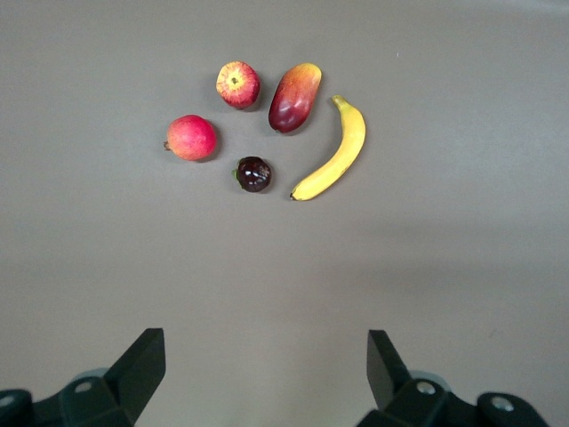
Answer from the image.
Prompt: From this photo, how wide is the mango-like fruit at pixel (297, 89) (cm)?
Response: 6 cm.

Prompt: From this photo, how wide is the dark plum (cm)?
Response: 6 cm.

Prompt: From this photo, how wide is the apple at pixel (237, 84) (cm)?
Response: 7 cm.

Prompt: Camera-to-banana range (cm)?
Response: 57 cm.

Prompt: Along its longest axis, how long is the mango-like fruit at pixel (297, 89) (cm)?
Response: 12 cm.

Prompt: How far is the apple at pixel (237, 84) from me, looking through this camera (cm)?
Response: 54 cm.

